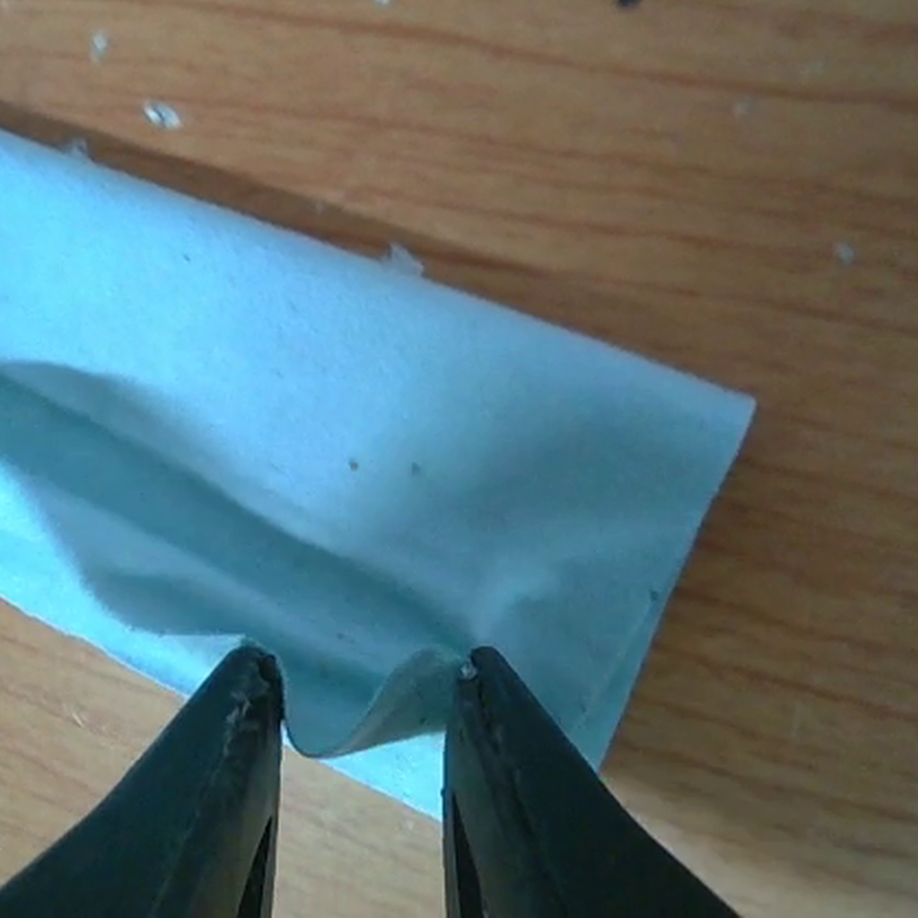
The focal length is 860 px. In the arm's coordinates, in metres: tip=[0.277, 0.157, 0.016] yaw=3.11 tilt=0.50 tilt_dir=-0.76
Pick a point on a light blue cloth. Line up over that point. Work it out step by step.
Light blue cloth: pixel (187, 426)
Spot straight below the gripper: (384, 654)
Gap right in the image ~ -0.026 m
Gap up in the image ~ 0.025 m
Image right, in the arm's axes = (cos(yaw), sin(yaw)) = (cos(3.11), sin(3.11)) = (-1.000, 0.032)
Image up, in the arm's axes = (-sin(yaw), cos(yaw)) = (-0.032, -1.000)
Move = gap right * image right + gap up * image up = -0.026 * (-1.000, 0.032) + 0.025 * (-0.032, -1.000) = (0.025, -0.026) m
Target = tip + move = (0.277, 0.157) + (0.025, -0.026) = (0.302, 0.131) m
Distance to move = sqrt(0.025**2 + (-0.026)**2) = 0.036 m
Lined up already (within 0.02 m)? 0.036 >= 0.02, so no
